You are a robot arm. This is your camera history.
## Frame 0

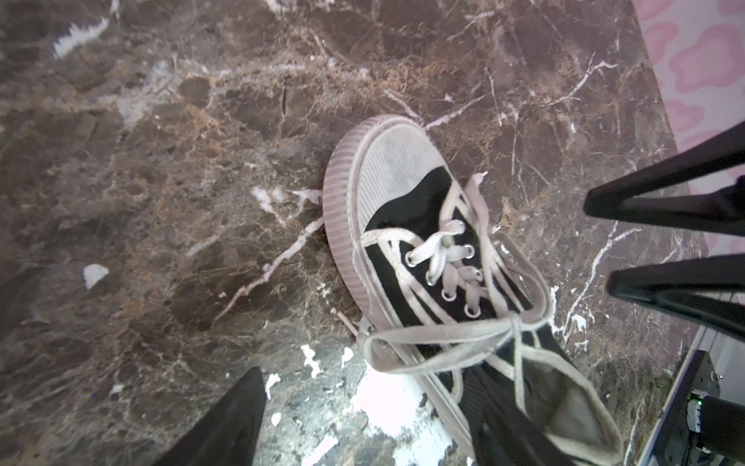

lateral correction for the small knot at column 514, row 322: right by 7.8 cm
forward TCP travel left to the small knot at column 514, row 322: 3.5 cm
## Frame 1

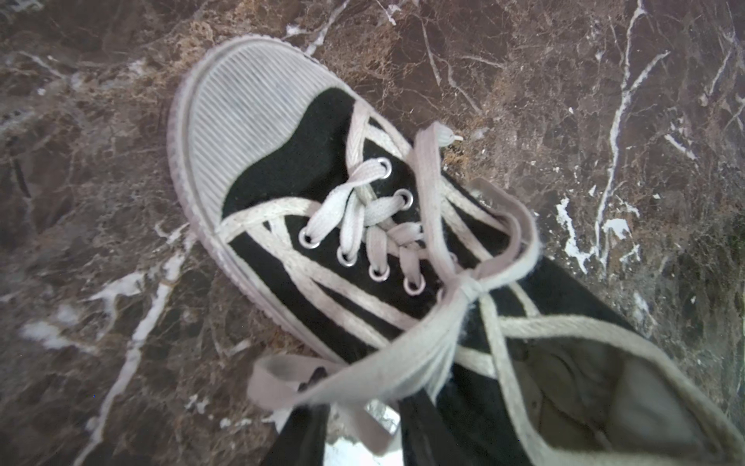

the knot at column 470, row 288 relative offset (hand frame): right by 3.3 cm; up by 3.9 cm; forward by 0.0 cm
